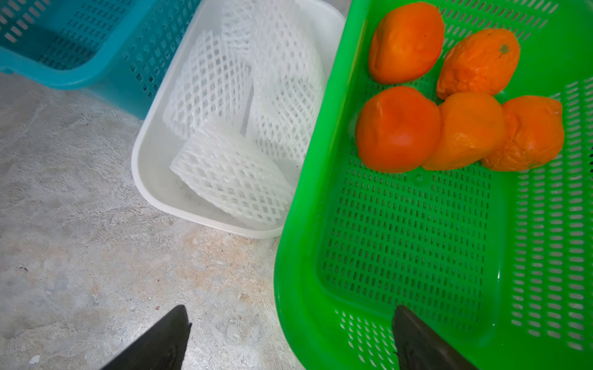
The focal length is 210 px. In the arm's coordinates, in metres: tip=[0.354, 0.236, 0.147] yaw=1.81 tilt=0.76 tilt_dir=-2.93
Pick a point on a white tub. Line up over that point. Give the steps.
White tub: pixel (141, 154)
Spot straight below the gripper: (287, 301)
Error right in the image ≈ -0.126 m
Error up in the image ≈ 0.105 m
Image right, in the arm's axes = (cos(yaw), sin(yaw)) = (cos(1.81), sin(1.81)) = (-0.237, 0.972)
Image up, in the arm's axes = (-sin(yaw), cos(yaw)) = (-0.972, -0.237)
Move = error right × image right + error up × image up = -0.126 × (-0.237, 0.972) + 0.105 × (-0.972, -0.237) = (-0.072, -0.147) m
Target = tip + move = (0.354, 0.236) + (-0.072, -0.147) = (0.282, 0.089) m
Distance to move = √((-0.072)² + (-0.147)²) = 0.164 m
Lined up already (within 0.02 m)? 0.164 ≥ 0.02, so no
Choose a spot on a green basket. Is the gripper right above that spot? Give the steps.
Green basket: pixel (401, 240)
Spot straight below the gripper: (287, 301)
Error right in the image ≈ 0.129 m
Error up in the image ≈ 0.046 m
Image right, in the arm's axes = (cos(yaw), sin(yaw)) = (cos(1.81), sin(1.81)) = (-0.237, 0.972)
Image up, in the arm's axes = (-sin(yaw), cos(yaw)) = (-0.972, -0.237)
Move = error right × image right + error up × image up = 0.129 × (-0.237, 0.972) + 0.046 × (-0.972, -0.237) = (-0.075, 0.114) m
Target = tip + move = (0.354, 0.236) + (-0.075, 0.114) = (0.279, 0.350) m
Distance to move = √((-0.075)² + 0.114²) = 0.136 m
Lined up (within 0.02 m)? 0.136 ≥ 0.02, so no
